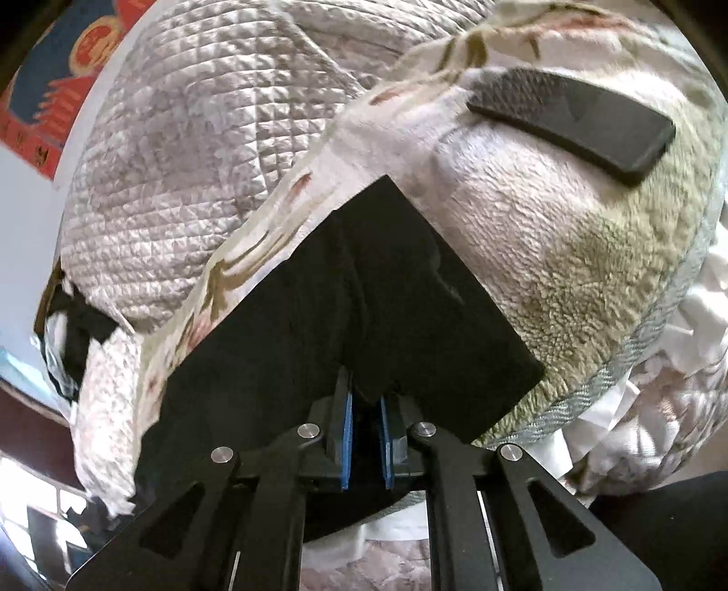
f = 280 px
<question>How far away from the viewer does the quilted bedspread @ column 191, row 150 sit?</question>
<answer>approx. 388 millimetres</answer>
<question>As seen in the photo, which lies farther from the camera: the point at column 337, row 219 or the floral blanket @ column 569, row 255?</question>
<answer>the point at column 337, row 219</answer>
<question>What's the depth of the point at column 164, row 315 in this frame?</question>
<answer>approx. 582 millimetres</answer>
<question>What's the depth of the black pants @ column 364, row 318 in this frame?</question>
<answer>approx. 143 millimetres</answer>
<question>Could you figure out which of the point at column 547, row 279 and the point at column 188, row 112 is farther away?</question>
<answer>the point at column 188, row 112</answer>
